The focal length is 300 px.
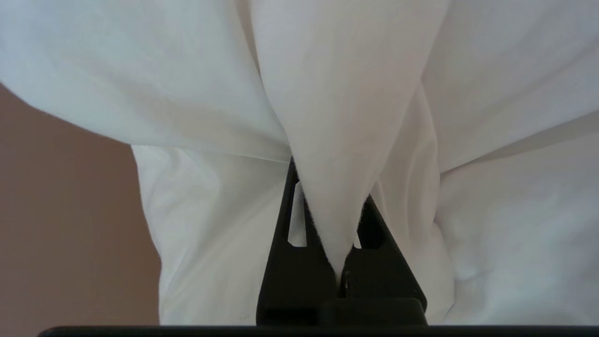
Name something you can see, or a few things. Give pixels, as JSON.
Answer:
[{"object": "duvet", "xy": [346, 93]}]

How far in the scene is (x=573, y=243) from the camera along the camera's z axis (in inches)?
5.06

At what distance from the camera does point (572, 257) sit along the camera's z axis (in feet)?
0.42

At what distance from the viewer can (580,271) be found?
12.7 centimetres

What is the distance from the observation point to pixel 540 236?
13.7 cm

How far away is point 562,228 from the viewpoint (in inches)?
5.17
